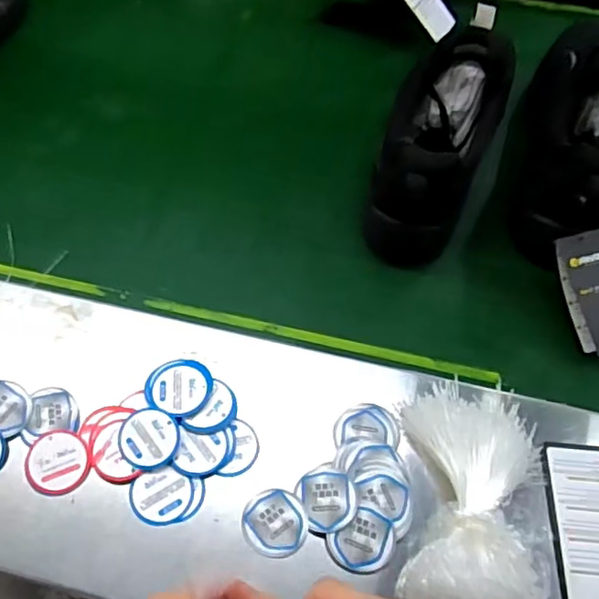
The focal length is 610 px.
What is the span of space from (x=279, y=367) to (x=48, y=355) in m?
0.198

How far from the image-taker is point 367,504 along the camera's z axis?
0.446m

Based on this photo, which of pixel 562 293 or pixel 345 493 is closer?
pixel 345 493

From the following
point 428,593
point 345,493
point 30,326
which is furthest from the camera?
point 30,326

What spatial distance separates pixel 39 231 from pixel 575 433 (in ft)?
1.717

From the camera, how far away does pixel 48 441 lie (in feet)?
1.498

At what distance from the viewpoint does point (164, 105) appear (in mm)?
714

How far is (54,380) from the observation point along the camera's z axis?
1.602 ft

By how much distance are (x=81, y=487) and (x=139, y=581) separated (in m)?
0.084

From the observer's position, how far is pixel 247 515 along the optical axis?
444 mm

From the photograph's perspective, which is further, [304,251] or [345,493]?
[304,251]

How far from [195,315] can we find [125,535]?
21.1 centimetres

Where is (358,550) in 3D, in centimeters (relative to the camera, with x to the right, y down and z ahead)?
(4.2, 18.2, 43.2)

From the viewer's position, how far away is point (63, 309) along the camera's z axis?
1.737ft

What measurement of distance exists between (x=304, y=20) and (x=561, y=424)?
583 millimetres

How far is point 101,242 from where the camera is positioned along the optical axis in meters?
0.607

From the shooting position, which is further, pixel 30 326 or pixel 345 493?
pixel 30 326

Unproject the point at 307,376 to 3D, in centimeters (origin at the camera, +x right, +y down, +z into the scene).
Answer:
(0.6, 6.5, 51.3)

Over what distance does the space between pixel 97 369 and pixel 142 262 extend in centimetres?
14.0

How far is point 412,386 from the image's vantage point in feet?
1.631

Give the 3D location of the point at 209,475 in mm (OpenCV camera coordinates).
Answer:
(-70, 136, 458)

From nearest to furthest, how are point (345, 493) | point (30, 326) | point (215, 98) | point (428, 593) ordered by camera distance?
point (428, 593) → point (345, 493) → point (30, 326) → point (215, 98)

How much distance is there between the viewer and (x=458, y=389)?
468mm
